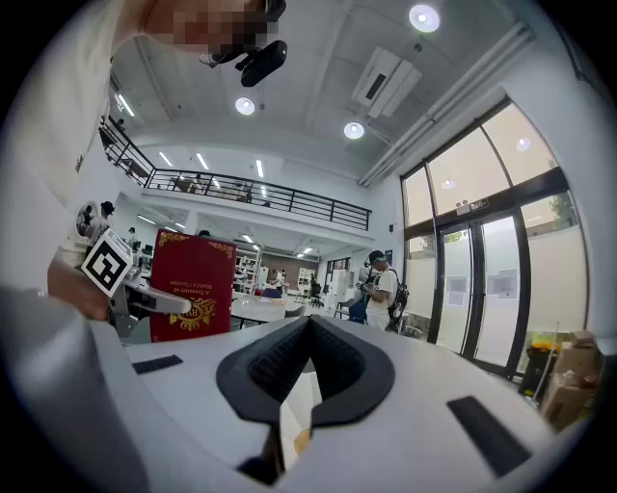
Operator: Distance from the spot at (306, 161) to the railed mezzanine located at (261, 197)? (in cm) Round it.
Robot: 195 centimetres
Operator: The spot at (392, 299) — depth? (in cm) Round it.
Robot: 155 centimetres
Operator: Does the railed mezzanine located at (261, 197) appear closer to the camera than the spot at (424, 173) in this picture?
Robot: no
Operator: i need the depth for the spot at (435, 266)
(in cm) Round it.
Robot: 242 centimetres
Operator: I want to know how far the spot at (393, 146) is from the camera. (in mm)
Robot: 3131 millimetres
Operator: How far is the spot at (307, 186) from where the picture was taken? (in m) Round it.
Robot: 4.56 metres
